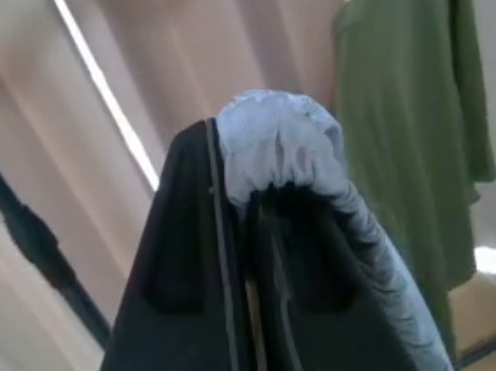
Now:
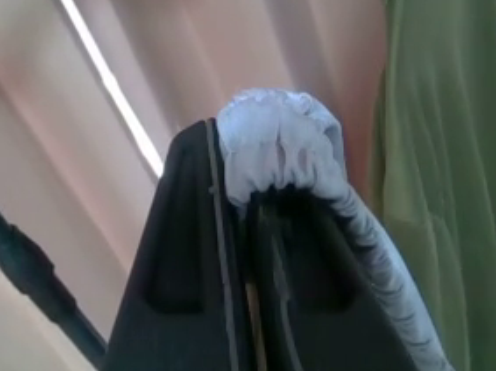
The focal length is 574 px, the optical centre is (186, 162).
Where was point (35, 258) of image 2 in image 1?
[43, 234]
